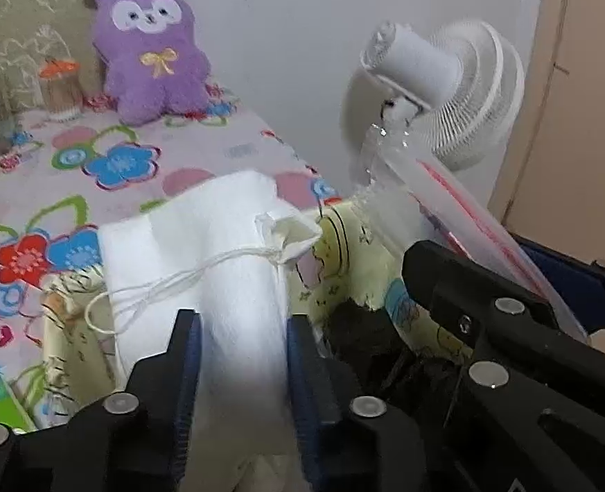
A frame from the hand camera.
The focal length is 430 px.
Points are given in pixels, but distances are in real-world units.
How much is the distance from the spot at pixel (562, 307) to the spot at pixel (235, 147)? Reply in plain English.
Around 0.390 m.

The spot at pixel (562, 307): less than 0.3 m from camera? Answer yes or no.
Yes.

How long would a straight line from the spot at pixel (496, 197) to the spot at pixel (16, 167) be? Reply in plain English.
Estimated: 1.254 m.

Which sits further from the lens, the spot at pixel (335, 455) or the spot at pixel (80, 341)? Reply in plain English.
The farther one is the spot at pixel (80, 341).

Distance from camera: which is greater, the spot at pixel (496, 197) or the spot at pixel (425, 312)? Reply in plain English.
The spot at pixel (496, 197) sits farther back.

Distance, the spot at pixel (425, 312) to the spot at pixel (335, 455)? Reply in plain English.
approx 0.168 m

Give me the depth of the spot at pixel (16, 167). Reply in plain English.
The spot at pixel (16, 167) sits about 0.390 m away.

